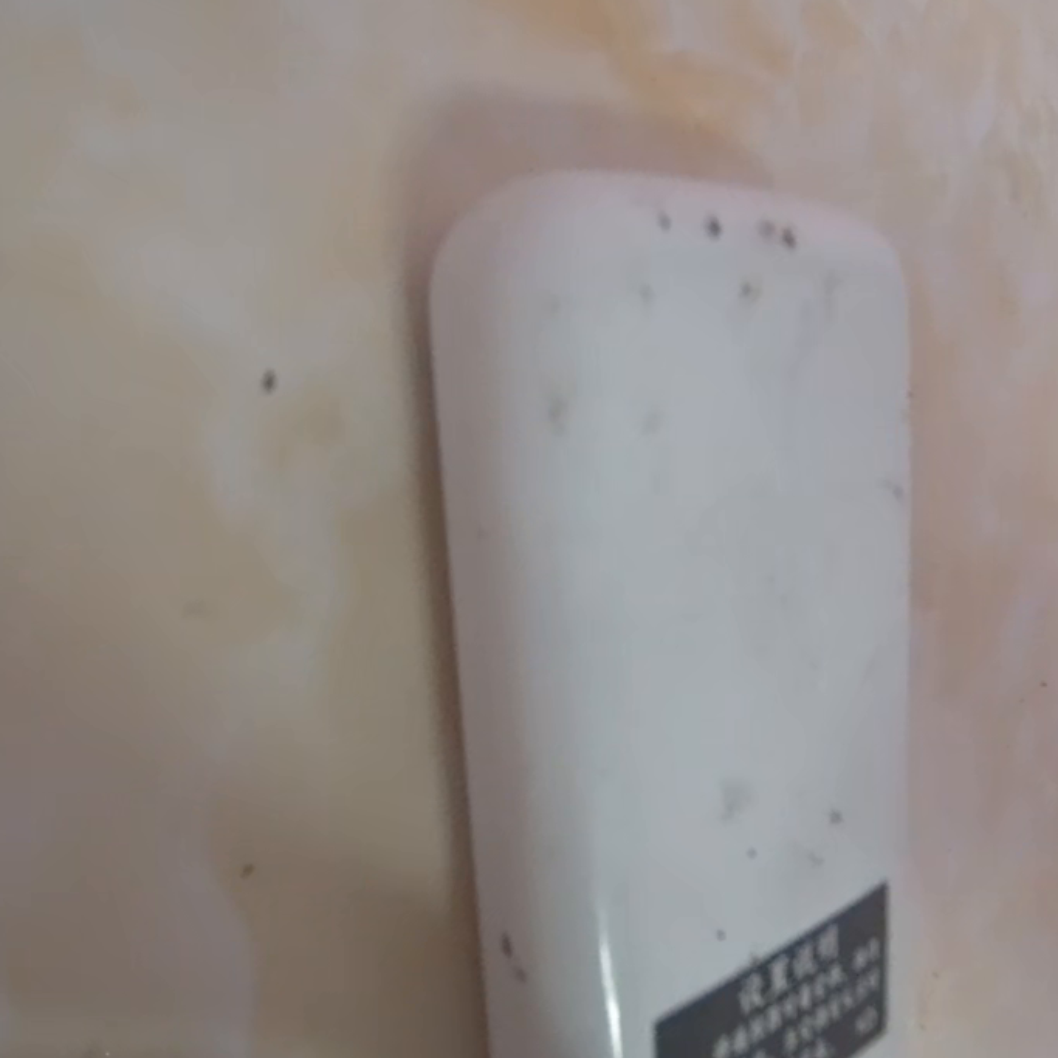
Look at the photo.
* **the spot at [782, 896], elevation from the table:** 0.8 inches
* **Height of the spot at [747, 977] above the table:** 0.8 inches
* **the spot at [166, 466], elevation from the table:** 0.0 inches
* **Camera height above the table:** 2.7 inches
